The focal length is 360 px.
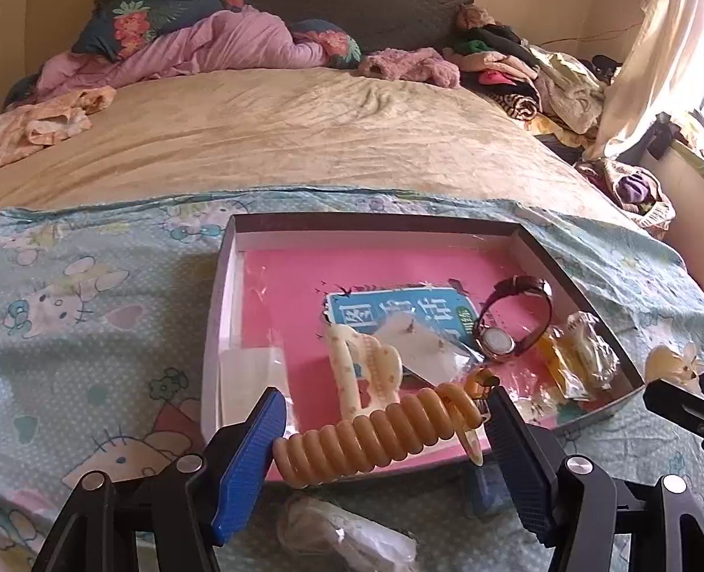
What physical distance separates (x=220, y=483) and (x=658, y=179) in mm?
2139

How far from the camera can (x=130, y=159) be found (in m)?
0.45

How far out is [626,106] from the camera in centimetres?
118.2

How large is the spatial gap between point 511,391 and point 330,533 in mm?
164

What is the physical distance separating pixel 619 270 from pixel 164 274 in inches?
21.90

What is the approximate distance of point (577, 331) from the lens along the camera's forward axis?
0.806ft

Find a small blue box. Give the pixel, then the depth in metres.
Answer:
(484, 490), 0.155 metres

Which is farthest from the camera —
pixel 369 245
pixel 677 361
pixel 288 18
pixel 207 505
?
pixel 288 18

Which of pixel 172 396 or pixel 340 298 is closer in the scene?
pixel 172 396

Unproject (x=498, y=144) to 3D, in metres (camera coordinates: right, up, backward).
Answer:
(0.346, 0.351, -0.764)

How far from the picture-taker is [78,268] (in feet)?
0.87

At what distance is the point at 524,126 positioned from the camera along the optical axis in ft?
4.60

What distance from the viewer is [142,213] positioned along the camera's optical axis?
0.34 meters

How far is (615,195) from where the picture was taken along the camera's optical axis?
3.945 feet

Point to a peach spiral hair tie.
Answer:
[377,438]

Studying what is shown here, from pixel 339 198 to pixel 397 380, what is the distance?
0.882 feet

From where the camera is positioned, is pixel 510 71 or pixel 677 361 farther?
pixel 510 71

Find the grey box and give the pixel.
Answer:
[570, 290]

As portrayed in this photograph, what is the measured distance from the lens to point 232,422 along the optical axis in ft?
0.57

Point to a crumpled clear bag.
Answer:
[349,539]

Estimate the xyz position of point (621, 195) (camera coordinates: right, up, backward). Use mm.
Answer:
(1156, 420, -1190)
